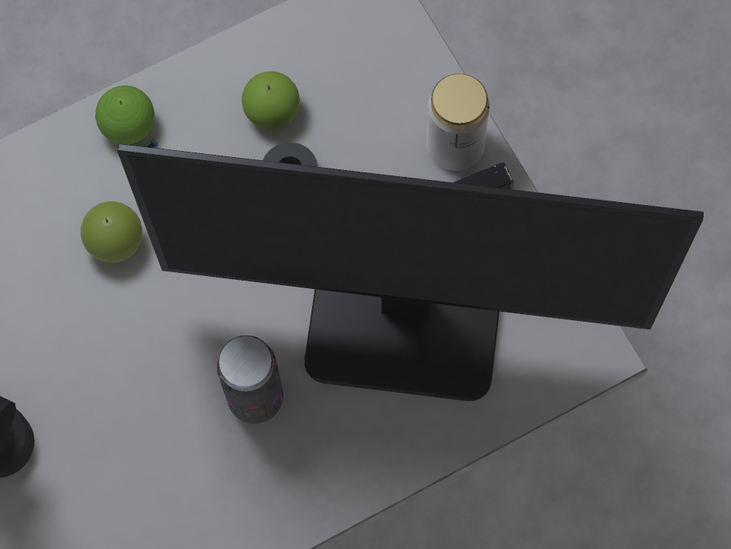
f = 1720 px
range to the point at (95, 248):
2.01 m.
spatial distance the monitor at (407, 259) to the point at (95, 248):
0.42 m.
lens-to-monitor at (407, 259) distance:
1.81 m.
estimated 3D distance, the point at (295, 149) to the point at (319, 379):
0.29 m.
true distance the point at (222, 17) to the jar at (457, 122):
1.11 m.
